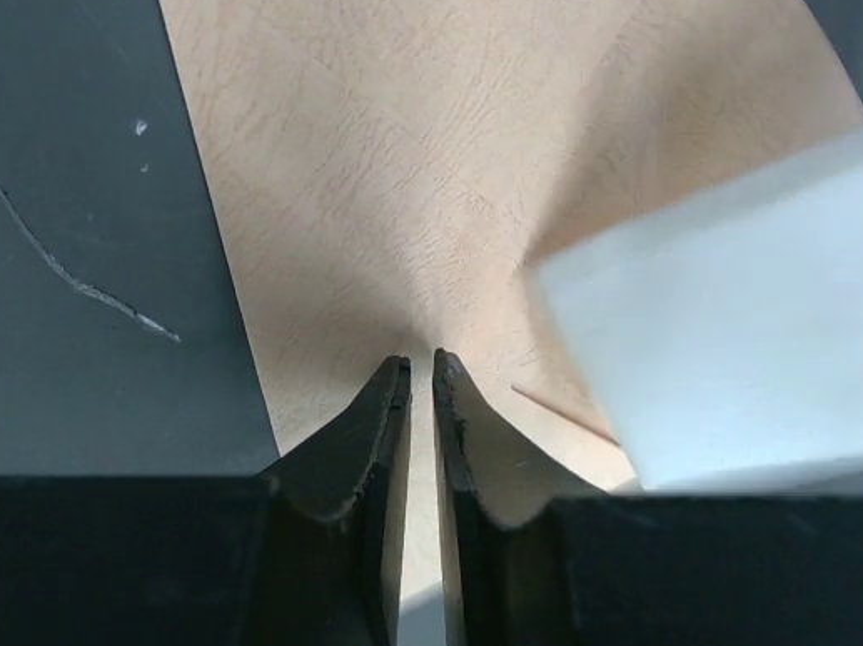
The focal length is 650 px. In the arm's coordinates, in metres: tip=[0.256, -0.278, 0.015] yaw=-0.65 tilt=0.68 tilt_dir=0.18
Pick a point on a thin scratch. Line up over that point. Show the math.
Thin scratch: pixel (55, 266)
Going straight down, the gripper lands at: (411, 362)
Gap right in the picture ≈ -0.067 m
Gap up in the picture ≈ 0.037 m
Picture right, in the arm's axes = (cos(yaw), sin(yaw)) = (cos(-0.65), sin(-0.65)) = (0.796, -0.605)
Picture up, in the arm's axes = (-sin(yaw), cos(yaw)) = (0.605, 0.796)
Move = gap right × picture right + gap up × picture up = -0.067 × (0.796, -0.605) + 0.037 × (0.605, 0.796) = (-0.031, 0.070) m
Target = tip + move = (0.256, -0.278) + (-0.031, 0.070) = (0.225, -0.208) m
Length of the move = √((-0.031)² + 0.070²) = 0.077 m
Lined up already (within 0.02 m)? 0.077 ≥ 0.02, so no
